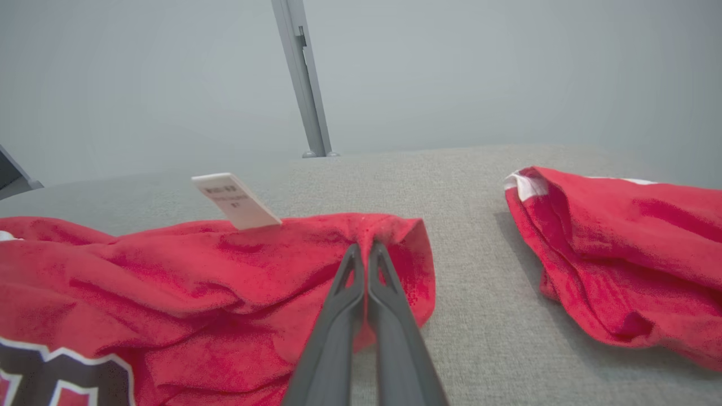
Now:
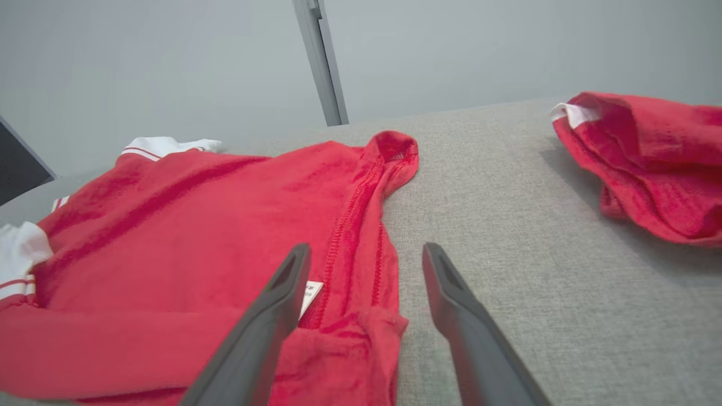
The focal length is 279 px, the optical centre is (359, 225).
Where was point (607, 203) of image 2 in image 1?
[544, 284]
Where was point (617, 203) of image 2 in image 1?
[552, 288]
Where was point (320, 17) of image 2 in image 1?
[305, 44]
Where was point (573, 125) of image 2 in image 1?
[522, 197]
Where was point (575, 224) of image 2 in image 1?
[513, 301]
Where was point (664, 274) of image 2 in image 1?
[589, 364]
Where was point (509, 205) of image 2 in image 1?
[455, 275]
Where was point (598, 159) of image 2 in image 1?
[541, 236]
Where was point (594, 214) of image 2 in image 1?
[533, 291]
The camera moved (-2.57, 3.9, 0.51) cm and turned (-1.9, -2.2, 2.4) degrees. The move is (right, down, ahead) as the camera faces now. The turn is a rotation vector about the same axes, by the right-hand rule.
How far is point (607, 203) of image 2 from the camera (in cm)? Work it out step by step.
Same point in image 1: (544, 284)
Lens distortion: too large to triangulate
Depth by eye ≈ 16.4 cm
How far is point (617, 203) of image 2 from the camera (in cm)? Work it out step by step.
Same point in image 1: (552, 288)
Lens distortion: too large to triangulate
Depth by eye ≈ 15.5 cm
